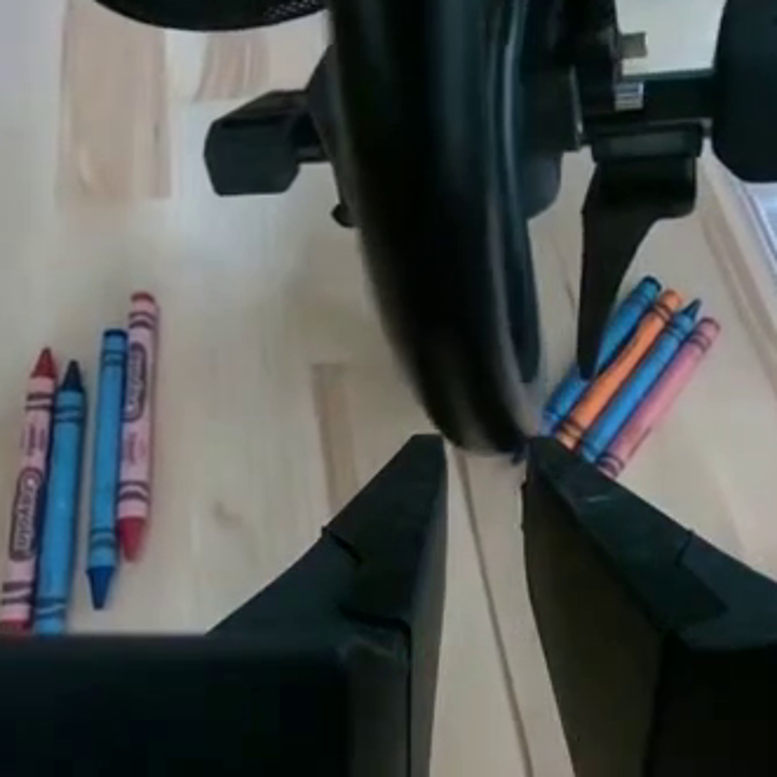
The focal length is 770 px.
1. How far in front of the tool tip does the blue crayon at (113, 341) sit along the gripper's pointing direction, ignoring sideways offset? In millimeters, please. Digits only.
149
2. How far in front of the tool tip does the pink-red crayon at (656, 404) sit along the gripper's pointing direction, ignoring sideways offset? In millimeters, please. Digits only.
146
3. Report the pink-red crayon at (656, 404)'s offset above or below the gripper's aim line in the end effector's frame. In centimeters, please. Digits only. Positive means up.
-5.4
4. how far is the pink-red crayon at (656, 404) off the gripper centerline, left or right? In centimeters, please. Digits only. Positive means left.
-6.9
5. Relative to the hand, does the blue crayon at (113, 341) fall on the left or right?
left
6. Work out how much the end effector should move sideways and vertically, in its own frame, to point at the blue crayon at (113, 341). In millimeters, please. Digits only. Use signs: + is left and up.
(117, -32)
